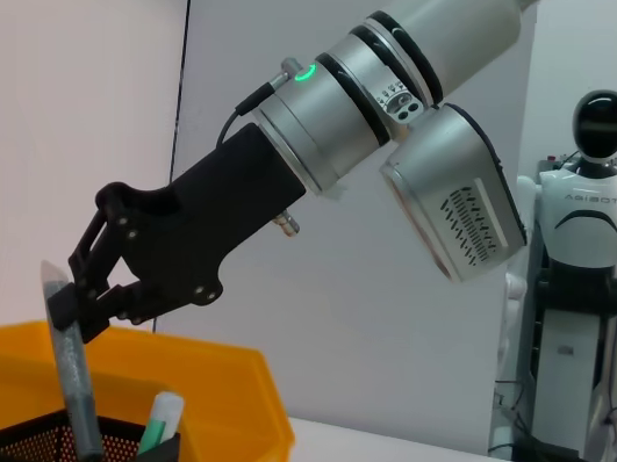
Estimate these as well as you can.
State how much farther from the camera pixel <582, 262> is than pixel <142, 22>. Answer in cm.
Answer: 148
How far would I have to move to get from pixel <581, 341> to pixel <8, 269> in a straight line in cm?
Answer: 213
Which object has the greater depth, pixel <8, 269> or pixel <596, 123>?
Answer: pixel <596, 123>
